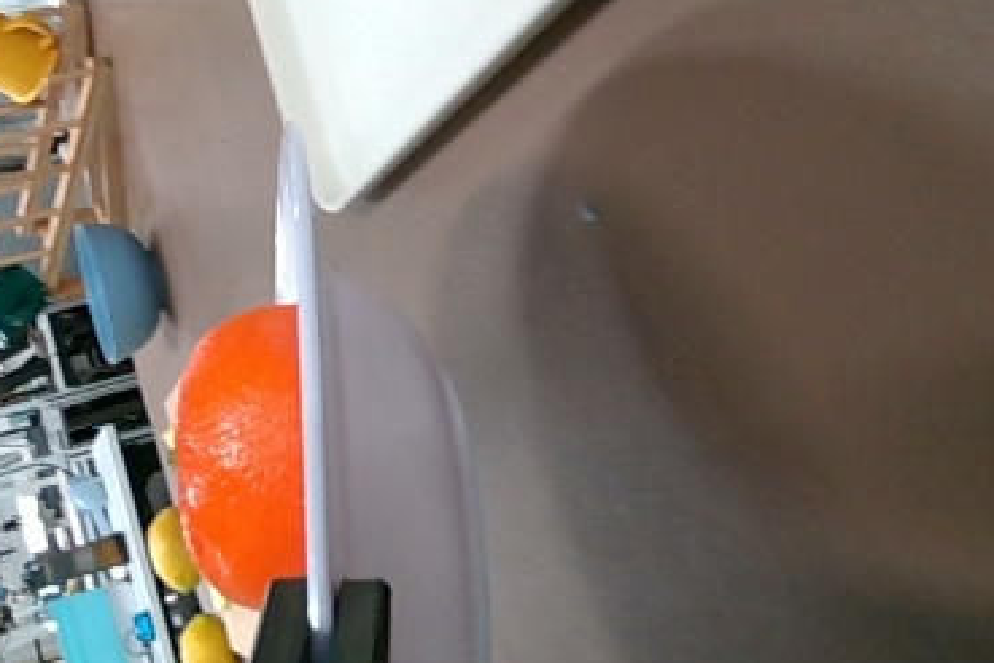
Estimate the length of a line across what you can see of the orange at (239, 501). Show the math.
Real size ≈ 6.3 cm
Edge pixels: (234, 317), (242, 605)
Size in pixels = √((242 − 234)² + (605 − 317)²) = 288 px
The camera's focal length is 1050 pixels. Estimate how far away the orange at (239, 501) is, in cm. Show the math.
Depth = focal length × real size / size in pixels = 1050 × 6.3 / 288 = 23.0 cm
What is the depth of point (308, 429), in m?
0.170
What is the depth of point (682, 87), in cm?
22.8
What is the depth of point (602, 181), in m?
0.264
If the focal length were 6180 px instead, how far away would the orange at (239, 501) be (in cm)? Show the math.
Depth = focal length × real size / size in pixels = 6180 × 6.3 / 288 = 135.2 cm
